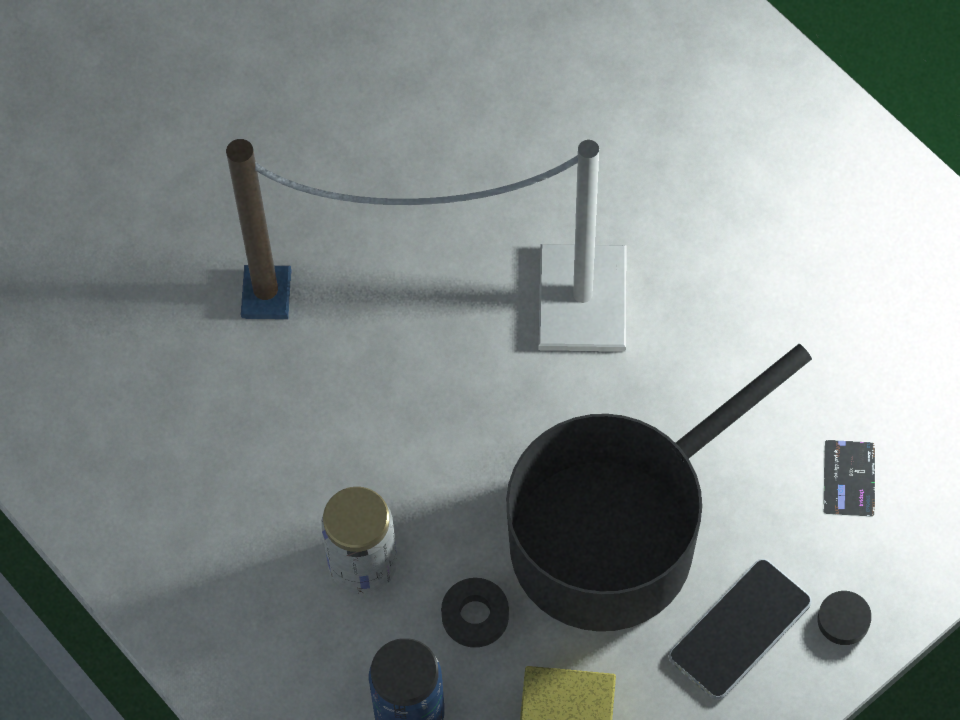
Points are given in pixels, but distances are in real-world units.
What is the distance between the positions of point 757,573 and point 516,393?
33.0cm

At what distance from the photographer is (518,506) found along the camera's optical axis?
2.874 meters

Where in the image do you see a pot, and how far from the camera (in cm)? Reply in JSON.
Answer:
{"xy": [615, 510], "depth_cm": 288.9}

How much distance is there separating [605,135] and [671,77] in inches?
4.29

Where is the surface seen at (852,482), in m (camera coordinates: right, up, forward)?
(0.397, -0.131, 2.903)

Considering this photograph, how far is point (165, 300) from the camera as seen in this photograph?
118.62 inches

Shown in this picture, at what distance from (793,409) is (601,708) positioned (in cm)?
41.1

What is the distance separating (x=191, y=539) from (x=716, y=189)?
0.710m

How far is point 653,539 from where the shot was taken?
2.874m

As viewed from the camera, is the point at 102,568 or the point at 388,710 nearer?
the point at 388,710

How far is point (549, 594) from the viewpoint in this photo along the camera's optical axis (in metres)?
2.783

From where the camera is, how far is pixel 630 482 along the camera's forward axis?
9.525 ft

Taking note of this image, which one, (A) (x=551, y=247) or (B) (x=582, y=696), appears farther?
(A) (x=551, y=247)

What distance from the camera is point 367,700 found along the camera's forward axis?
2.805m

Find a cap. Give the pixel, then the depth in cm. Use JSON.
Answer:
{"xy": [844, 617], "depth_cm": 282.0}

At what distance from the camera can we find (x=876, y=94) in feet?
13.017

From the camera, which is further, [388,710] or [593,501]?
[593,501]

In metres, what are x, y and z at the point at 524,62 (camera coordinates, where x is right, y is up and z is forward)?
(0.051, 0.343, 3.142)

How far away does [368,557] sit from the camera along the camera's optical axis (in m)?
2.765
